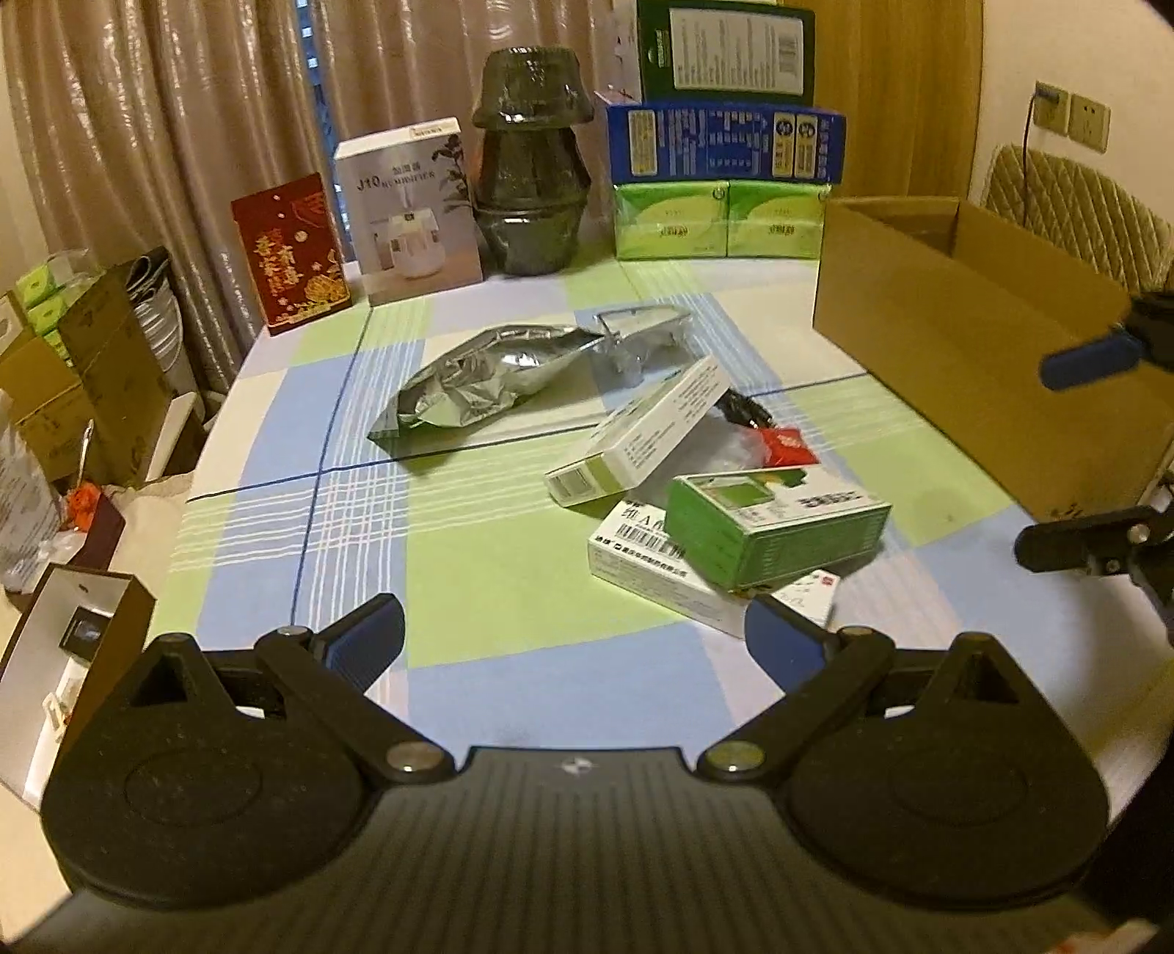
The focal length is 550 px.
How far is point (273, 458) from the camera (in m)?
0.390
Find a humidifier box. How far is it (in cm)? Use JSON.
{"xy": [405, 187], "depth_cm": 49.1}
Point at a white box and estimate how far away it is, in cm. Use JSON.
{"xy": [637, 435], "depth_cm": 28.9}
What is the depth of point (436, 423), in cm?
36.6
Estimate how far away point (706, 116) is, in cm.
48.5
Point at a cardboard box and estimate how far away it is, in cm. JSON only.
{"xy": [952, 303], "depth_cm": 30.1}
